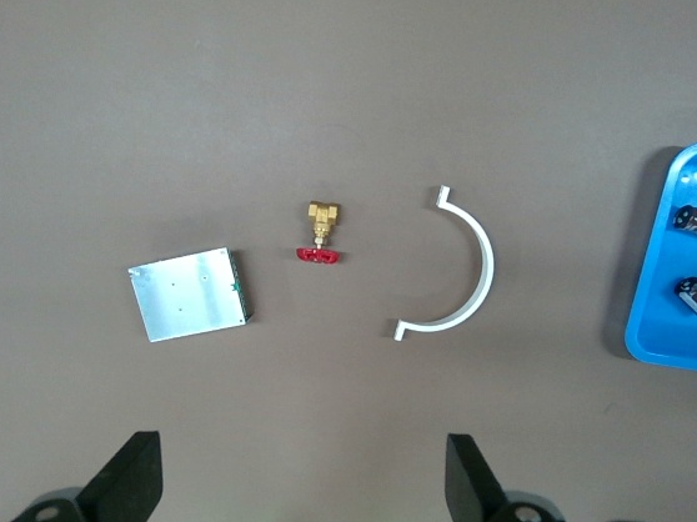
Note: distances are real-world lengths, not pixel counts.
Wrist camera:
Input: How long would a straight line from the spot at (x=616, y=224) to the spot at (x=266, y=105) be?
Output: About 451 millimetres.
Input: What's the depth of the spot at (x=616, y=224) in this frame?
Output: About 600 millimetres.
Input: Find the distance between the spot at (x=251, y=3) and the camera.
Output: About 575 millimetres.
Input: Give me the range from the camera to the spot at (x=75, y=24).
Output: About 584 millimetres.
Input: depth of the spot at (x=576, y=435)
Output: About 646 millimetres.
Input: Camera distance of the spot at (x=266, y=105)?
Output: About 593 millimetres.
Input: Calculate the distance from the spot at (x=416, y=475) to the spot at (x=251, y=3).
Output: About 643 millimetres.
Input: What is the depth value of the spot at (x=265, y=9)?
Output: About 575 millimetres.
